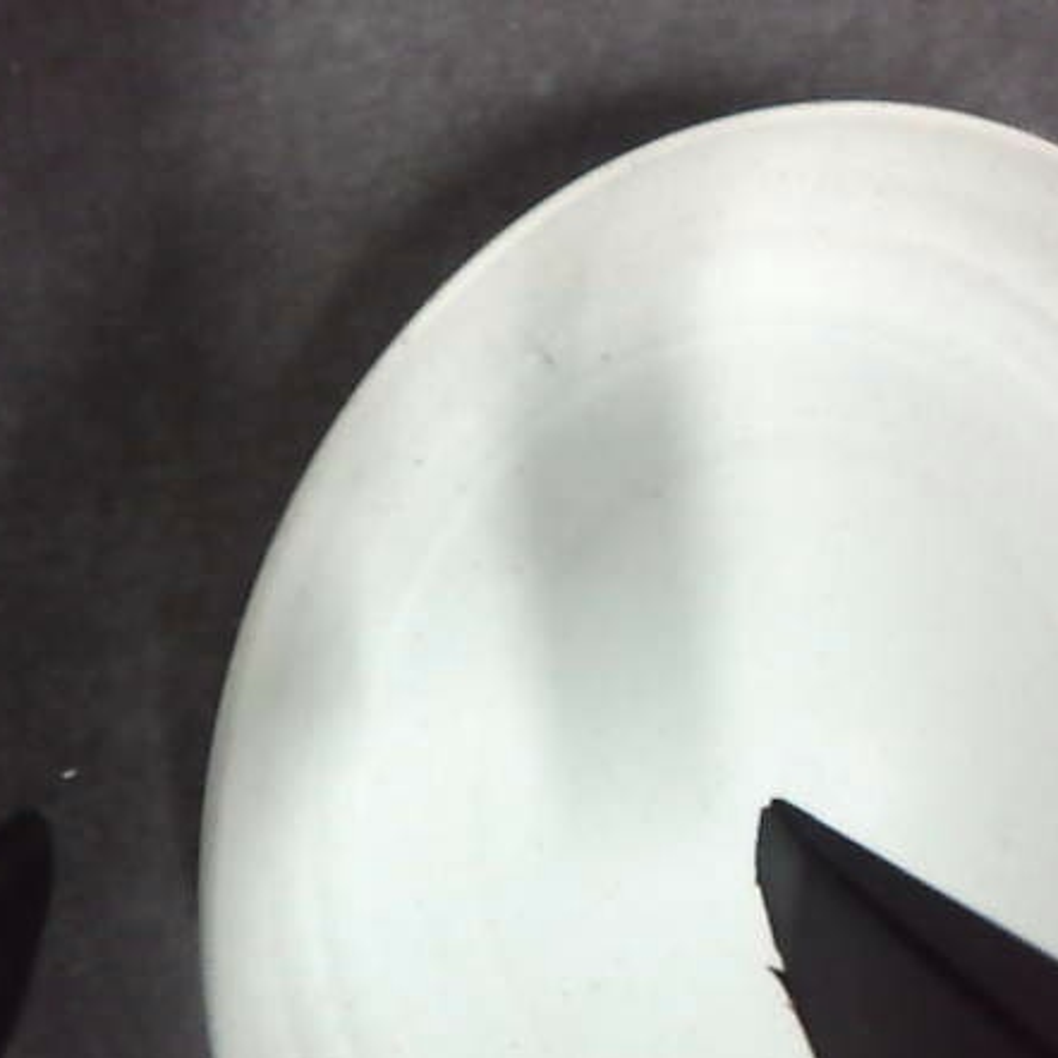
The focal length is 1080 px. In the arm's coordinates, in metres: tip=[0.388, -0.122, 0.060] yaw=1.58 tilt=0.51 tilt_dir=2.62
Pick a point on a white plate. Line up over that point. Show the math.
White plate: at (743, 491)
Spot straight below the gripper: (358, 804)
Offset right in the image ≈ 0.064 m
Offset up in the image ≈ 0.047 m
Image right, in the arm's axes = (cos(yaw), sin(yaw)) = (cos(1.58), sin(1.58)) = (-0.009, 1.000)
Image up, in the arm's axes = (-sin(yaw), cos(yaw)) = (-1.000, -0.009)
Move = offset right · image right + offset up · image up = 0.064 · (-0.009, 1.000) + 0.047 · (-1.000, -0.009) = (-0.048, 0.064) m
Target = tip + move = (0.388, -0.122) + (-0.048, 0.064) = (0.340, -0.058) m
Distance to move = √((-0.048)² + 0.064²) = 0.080 m
Lined up before the move (within 0.02 m)? 0.080 ≥ 0.02, so no
